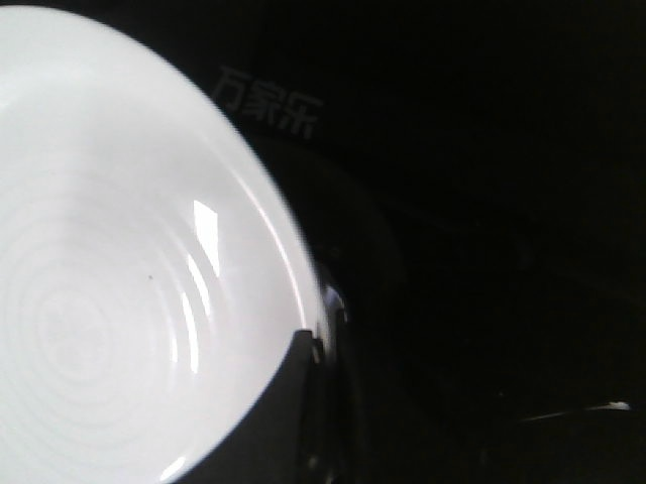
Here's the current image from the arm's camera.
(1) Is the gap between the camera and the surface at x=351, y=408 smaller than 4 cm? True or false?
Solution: False
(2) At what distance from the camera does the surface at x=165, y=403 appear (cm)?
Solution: 13 cm
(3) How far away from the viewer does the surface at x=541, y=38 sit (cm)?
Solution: 16 cm
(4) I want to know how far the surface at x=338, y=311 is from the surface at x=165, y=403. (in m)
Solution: 0.05 m
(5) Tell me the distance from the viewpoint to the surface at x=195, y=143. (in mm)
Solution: 124 mm
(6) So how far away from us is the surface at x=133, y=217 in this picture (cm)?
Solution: 13 cm
